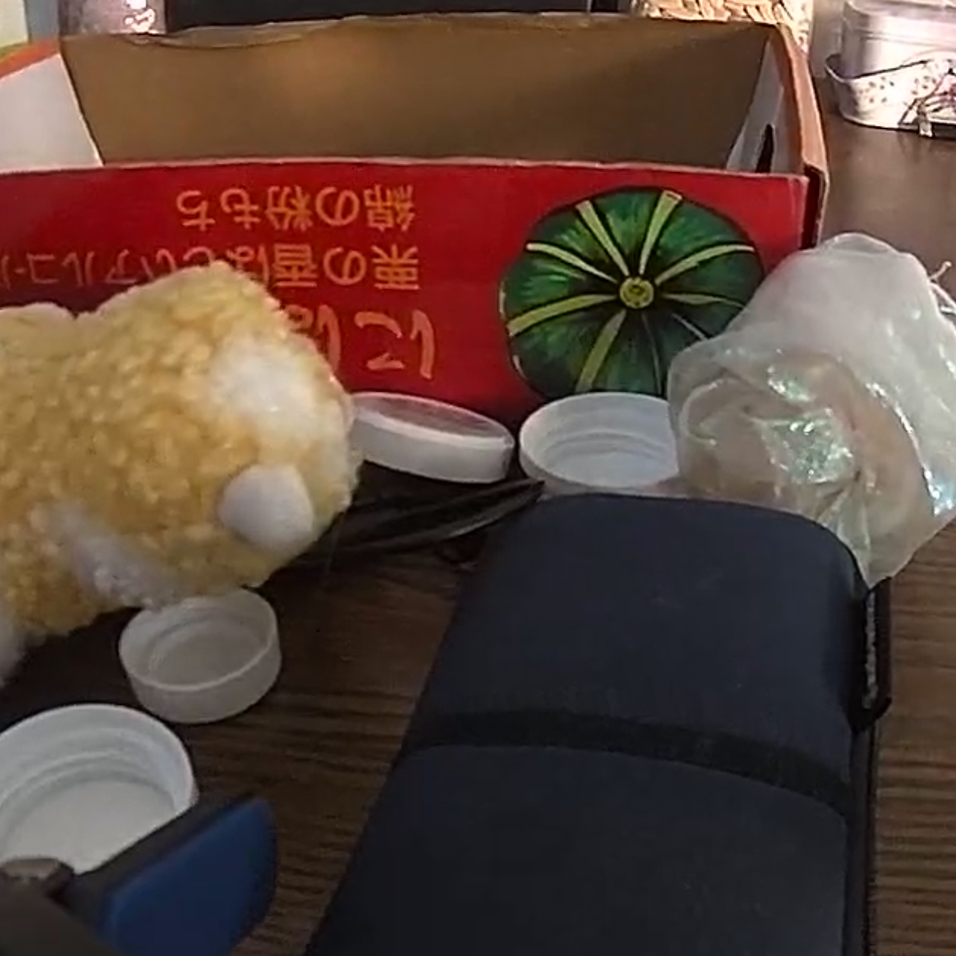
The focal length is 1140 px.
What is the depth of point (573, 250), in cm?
24.3
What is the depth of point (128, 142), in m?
0.457
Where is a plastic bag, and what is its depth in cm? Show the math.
Pixel: (842, 400)
Opposite edges: (741, 314), (948, 521)
Apparent span = √((948 - 741)² + (521 - 314)²) = 293 px
True span ≈ 5.7 cm
Depth = focal length × true span / apparent span = 1140 × 5.7 / 293 = 22.2 cm
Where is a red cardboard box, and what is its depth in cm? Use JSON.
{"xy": [496, 215], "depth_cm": 23.9}
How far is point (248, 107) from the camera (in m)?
0.447
